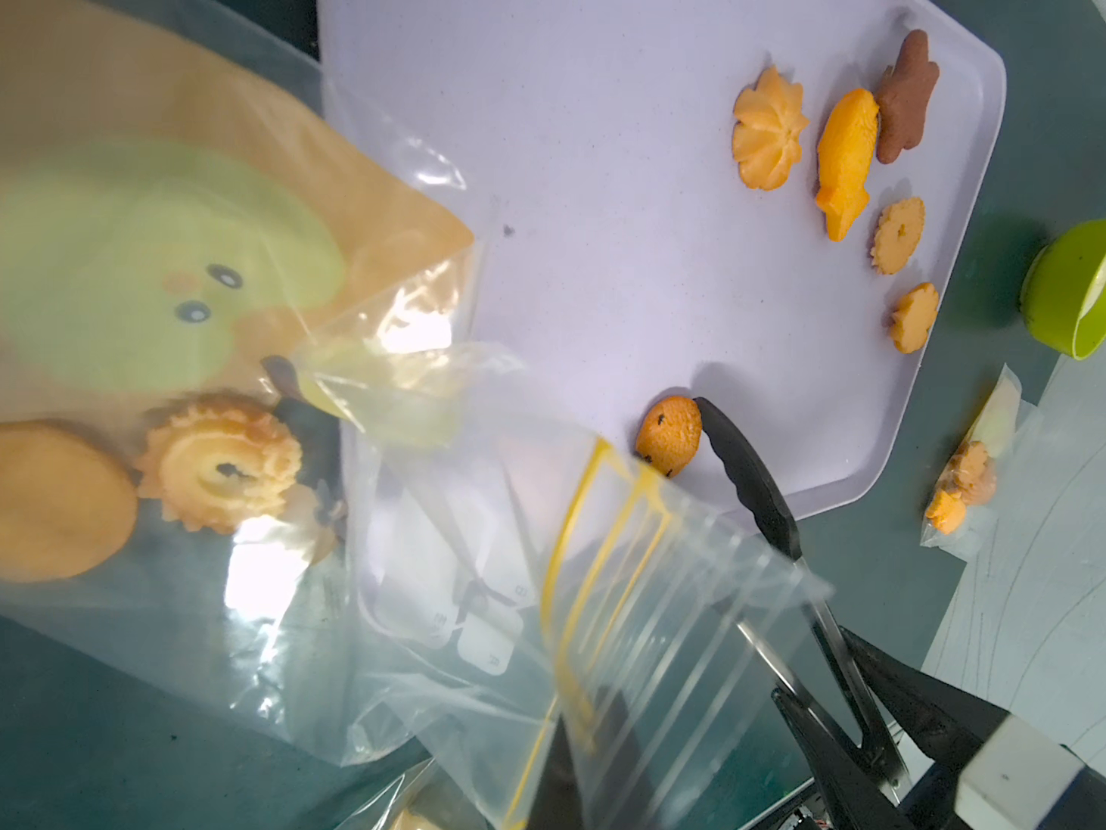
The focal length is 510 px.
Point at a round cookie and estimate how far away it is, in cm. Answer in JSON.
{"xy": [20, 502], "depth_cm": 12.2}
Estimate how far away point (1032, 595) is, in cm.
63.5
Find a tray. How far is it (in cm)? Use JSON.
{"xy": [660, 278], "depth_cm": 22.5}
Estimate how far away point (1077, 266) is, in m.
0.402
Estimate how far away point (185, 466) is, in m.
0.139
